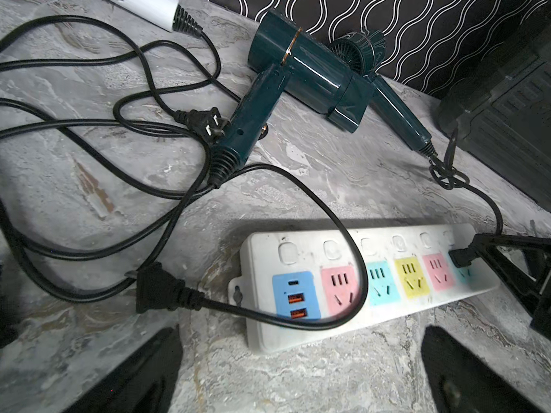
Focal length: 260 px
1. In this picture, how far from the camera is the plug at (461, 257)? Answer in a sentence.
The plug at (461, 257) appears at a camera distance of 264 mm.
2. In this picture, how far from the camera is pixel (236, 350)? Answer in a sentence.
Pixel (236, 350) appears at a camera distance of 191 mm.
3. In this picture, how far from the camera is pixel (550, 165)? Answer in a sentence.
Pixel (550, 165) appears at a camera distance of 400 mm.
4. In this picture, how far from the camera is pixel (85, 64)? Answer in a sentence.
Pixel (85, 64) appears at a camera distance of 247 mm.
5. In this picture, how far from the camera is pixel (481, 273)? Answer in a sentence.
Pixel (481, 273) appears at a camera distance of 273 mm.
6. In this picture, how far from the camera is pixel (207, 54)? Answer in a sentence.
Pixel (207, 54) appears at a camera distance of 312 mm.
